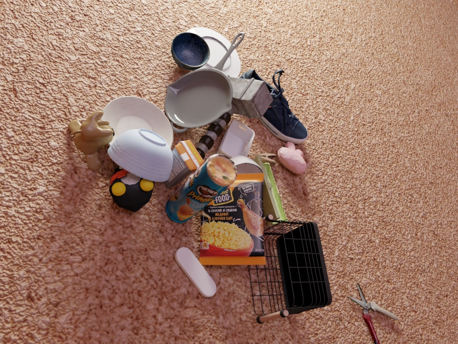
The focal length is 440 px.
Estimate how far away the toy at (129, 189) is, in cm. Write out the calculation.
Endpoints: (110, 181), (150, 198)
Actual span ≈ 10.0 cm
Span in the image = √((150 − 110)² + (198 − 181)²) = 43 px
Distance = focal length × actual span ÷ span in the image = 440 × 10.0 ÷ 43 = 102.3 cm
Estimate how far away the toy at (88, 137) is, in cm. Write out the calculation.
Endpoints: (71, 120), (98, 170)
Actual span ≈ 12.6 cm
Span in the image = √((98 − 71)² + (170 − 120)²) = 57 px
Distance = focal length × actual span ÷ span in the image = 440 × 12.6 ÷ 57 = 97.3 cm
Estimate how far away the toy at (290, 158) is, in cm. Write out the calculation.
Endpoints: (281, 147), (305, 171)
Actual span ≈ 10.5 cm
Span in the image = √((305 − 281)² + (171 − 147)²) = 34 px
Distance = focal length × actual span ÷ span in the image = 440 × 10.5 ÷ 34 = 135.9 cm
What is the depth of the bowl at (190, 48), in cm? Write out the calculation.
Endpoints: (171, 51), (209, 51)
Actual span ≈ 11.2 cm
Span in the image = 209 − 171 = 38 px
Distance = focal length × actual span ÷ span in the image = 440 × 11.2 ÷ 38 = 129.7 cm
